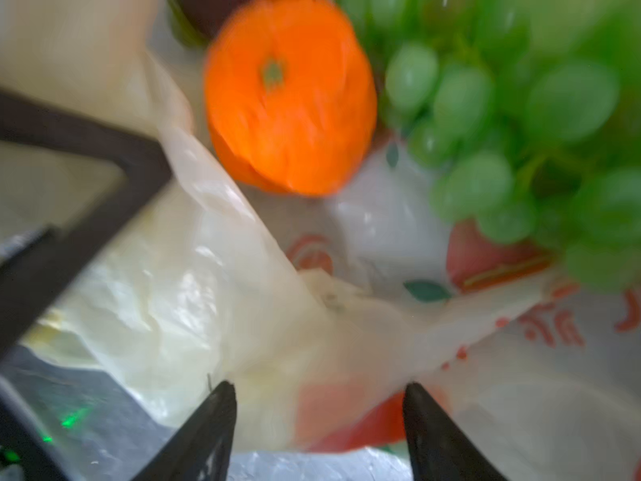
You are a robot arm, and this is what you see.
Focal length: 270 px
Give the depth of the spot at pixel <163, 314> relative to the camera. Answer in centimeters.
11.3 centimeters
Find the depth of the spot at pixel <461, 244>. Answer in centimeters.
12.2 centimeters
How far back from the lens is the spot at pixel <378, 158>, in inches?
5.0 inches
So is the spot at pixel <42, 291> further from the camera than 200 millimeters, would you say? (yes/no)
No
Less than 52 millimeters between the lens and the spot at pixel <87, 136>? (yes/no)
No
